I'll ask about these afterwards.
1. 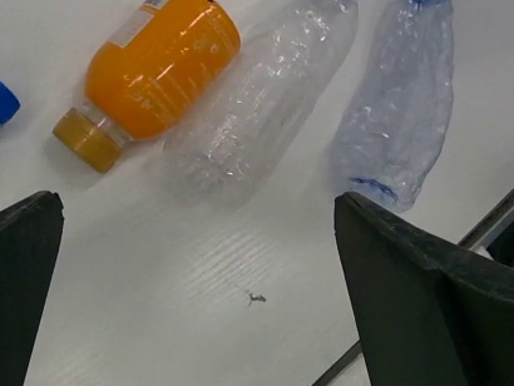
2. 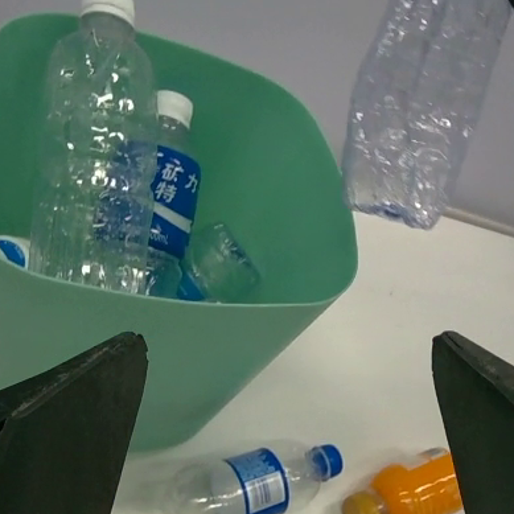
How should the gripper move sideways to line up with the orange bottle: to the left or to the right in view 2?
Right.
